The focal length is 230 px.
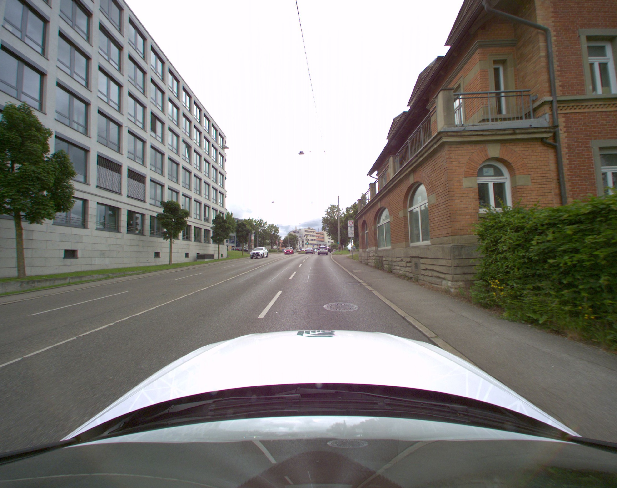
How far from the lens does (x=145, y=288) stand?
9.36 metres

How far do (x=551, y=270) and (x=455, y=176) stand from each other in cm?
362

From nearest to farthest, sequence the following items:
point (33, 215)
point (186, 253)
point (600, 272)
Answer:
point (600, 272) < point (33, 215) < point (186, 253)

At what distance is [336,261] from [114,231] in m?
18.5

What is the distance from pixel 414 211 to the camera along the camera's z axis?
31.8 feet

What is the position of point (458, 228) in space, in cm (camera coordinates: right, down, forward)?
(413, -40, 652)

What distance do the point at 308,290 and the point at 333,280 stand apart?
2.37 m

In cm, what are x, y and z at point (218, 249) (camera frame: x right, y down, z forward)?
(-1323, 98, 3241)

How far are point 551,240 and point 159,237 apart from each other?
27.9m

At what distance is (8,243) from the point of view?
12.0 metres

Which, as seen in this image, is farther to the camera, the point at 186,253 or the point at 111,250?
the point at 186,253

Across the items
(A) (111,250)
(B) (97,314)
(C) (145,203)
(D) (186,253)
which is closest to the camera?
(B) (97,314)

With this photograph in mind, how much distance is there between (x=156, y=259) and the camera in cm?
2311

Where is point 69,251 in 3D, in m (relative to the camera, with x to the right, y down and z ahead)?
(-15.95, 0.60, 15.10)

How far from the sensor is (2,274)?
1174 cm

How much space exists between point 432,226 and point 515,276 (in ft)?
10.4

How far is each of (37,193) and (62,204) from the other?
143 cm

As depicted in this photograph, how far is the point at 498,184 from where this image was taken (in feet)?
23.7

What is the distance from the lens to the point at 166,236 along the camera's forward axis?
70.7ft

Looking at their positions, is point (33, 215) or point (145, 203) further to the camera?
point (145, 203)

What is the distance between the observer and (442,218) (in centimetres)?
686

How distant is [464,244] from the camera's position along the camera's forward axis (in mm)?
6419

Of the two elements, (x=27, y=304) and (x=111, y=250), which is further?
(x=111, y=250)
